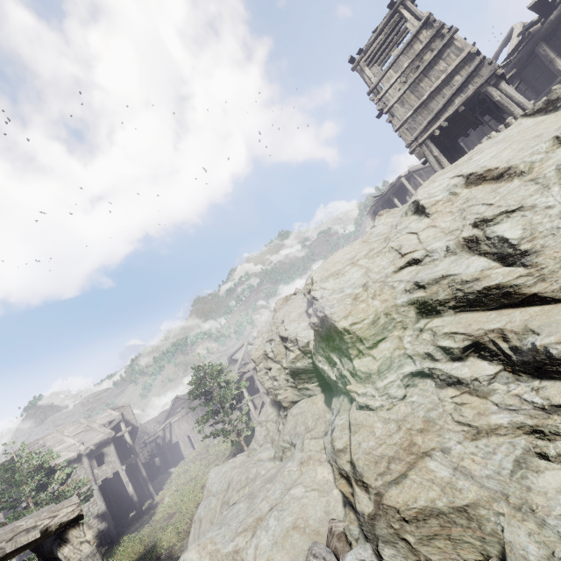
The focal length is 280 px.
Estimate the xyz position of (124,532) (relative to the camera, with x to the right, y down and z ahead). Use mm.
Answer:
(-12602, 20411, 22719)

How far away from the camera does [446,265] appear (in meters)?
5.11

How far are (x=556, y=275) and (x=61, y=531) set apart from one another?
31.0 ft

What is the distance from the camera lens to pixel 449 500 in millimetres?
3992

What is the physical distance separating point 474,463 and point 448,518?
33.3 inches

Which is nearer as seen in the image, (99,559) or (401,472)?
(401,472)

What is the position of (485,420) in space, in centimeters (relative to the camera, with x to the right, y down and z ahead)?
(305, 209, 418)

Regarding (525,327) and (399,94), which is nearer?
(525,327)

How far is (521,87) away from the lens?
16.2 meters

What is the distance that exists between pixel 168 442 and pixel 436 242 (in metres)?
49.2

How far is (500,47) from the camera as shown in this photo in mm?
19641

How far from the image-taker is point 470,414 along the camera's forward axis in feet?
14.3

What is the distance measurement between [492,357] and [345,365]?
2.58 metres

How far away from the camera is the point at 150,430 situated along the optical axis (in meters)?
74.8

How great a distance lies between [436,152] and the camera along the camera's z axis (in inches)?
478

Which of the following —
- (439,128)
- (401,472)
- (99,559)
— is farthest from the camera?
(439,128)

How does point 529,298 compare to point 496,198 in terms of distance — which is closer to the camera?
point 529,298

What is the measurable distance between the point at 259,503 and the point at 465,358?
6.73 meters

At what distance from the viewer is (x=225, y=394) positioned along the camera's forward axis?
19.5 meters

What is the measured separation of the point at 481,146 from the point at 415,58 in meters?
8.34

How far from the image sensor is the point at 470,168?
5.73m

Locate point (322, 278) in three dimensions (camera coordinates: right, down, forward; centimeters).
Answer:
(104, -5, 704)

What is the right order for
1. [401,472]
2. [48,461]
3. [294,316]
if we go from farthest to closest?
[48,461] > [294,316] > [401,472]
